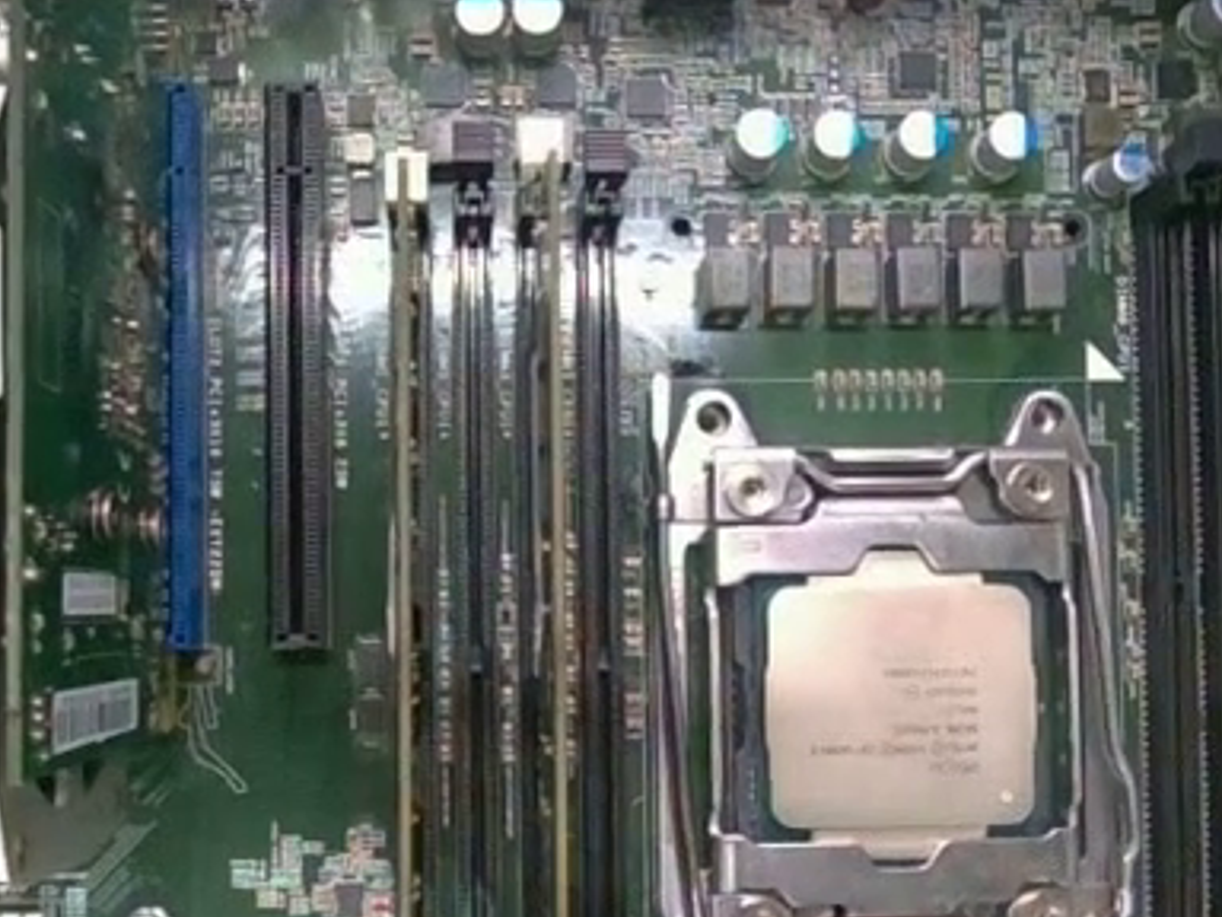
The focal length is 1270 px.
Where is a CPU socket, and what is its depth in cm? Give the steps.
Position in the image: (895, 781)
Edges: (657, 700), (1121, 700)
Span in pixels = 1121 - 657 = 464 px
Real span: about 7.5 cm
Distance from the camera = focal length * real span / span in pixels = 1270 * 7.5 / 464 = 20.5 cm
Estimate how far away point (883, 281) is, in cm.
20.8
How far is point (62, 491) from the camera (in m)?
0.148
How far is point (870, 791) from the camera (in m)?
0.200
